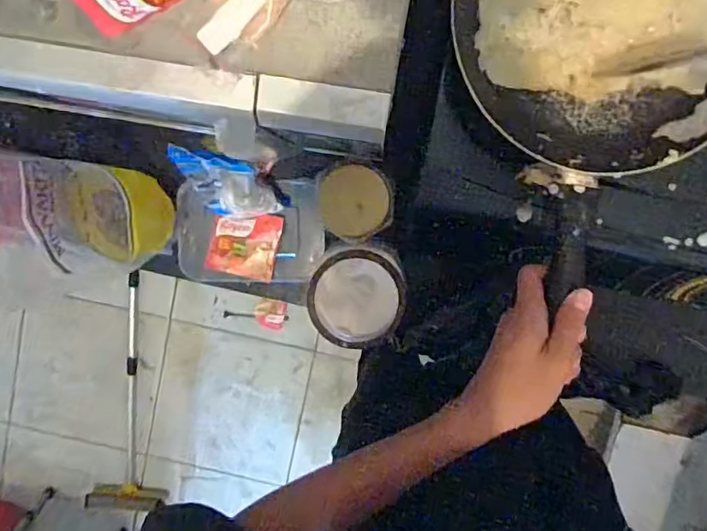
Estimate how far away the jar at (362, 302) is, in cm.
53.9
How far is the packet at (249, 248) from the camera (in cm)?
65.1
